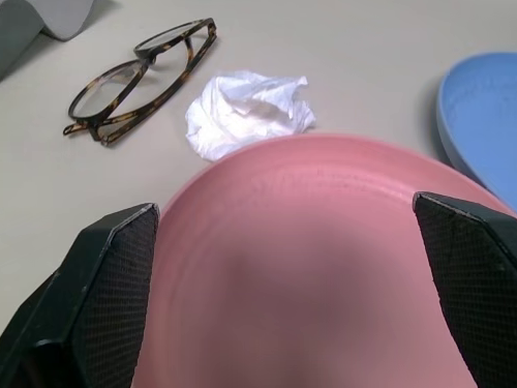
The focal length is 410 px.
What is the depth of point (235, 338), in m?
0.171
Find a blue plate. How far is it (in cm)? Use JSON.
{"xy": [510, 111], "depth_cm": 29.1}
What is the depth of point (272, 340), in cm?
17.3
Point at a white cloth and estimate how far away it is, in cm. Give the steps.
Pixel: (245, 108)
Endpoints: (189, 126), (297, 92)
Apparent size = √((297 - 189)² + (126 - 92)²) = 113 px
Real size ≈ 6.6 cm
Distance = focal length × real size / apparent size = 410 × 6.6 / 113 = 23.9 cm
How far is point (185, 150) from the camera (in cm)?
23.7
